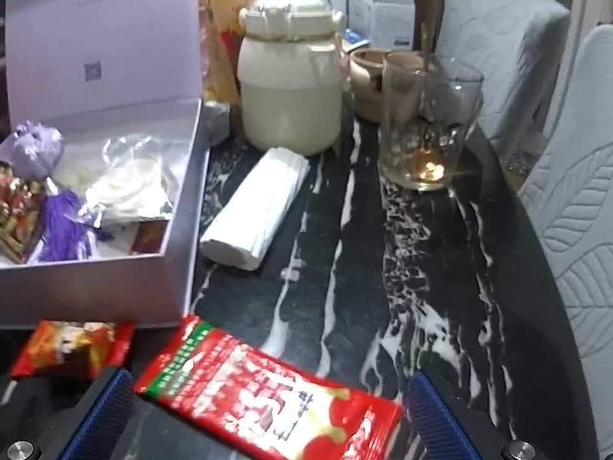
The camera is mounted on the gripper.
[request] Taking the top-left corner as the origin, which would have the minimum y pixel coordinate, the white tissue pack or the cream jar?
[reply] The cream jar
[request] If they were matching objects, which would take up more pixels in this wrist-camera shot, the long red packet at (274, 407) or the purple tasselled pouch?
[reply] The long red packet
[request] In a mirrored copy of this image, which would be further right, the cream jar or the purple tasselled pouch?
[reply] The purple tasselled pouch
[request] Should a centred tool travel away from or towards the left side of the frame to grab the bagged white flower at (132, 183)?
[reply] Towards
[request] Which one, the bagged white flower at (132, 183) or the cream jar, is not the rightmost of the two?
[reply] The bagged white flower
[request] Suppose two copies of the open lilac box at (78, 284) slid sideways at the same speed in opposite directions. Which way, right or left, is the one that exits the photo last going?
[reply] Right
